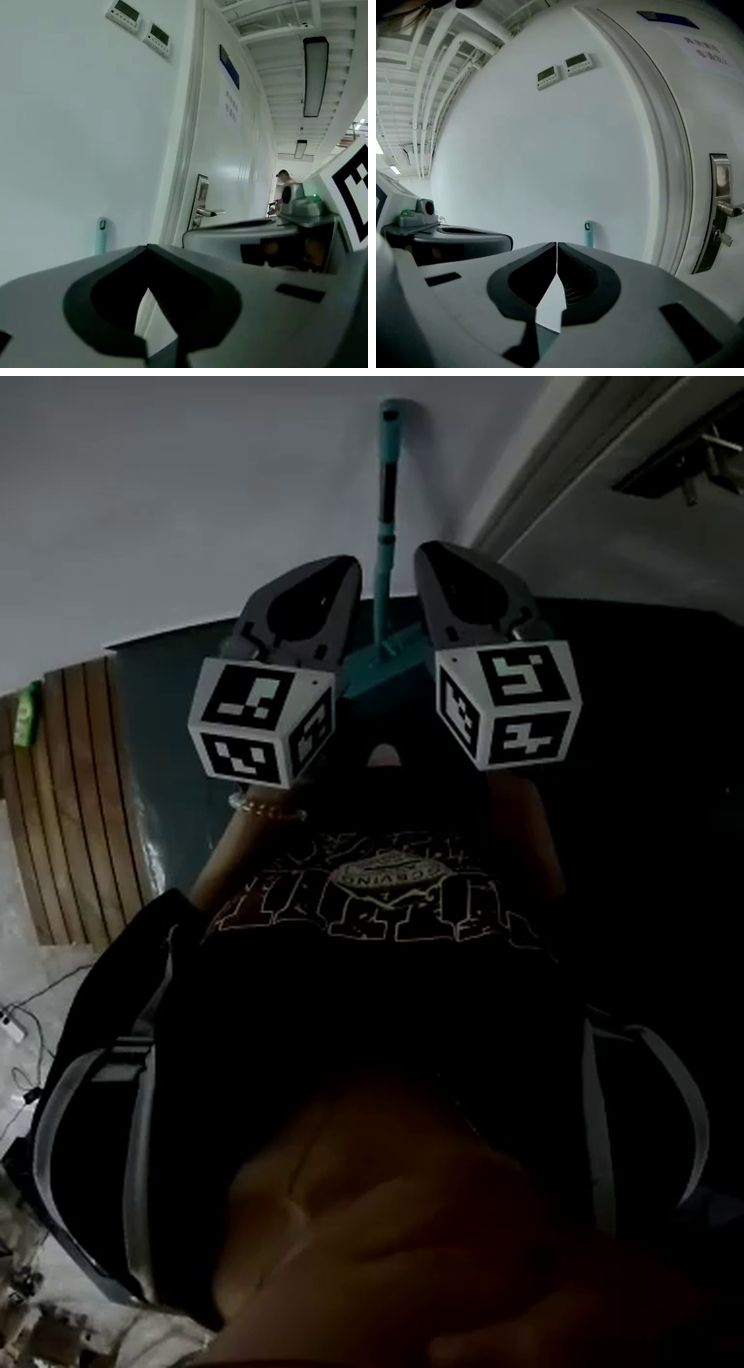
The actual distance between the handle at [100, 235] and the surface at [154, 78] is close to 0.402 meters.
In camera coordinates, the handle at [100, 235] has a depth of 0.259 meters.
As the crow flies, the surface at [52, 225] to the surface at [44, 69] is 0.274 meters.
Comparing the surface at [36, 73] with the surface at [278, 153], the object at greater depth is the surface at [278, 153].
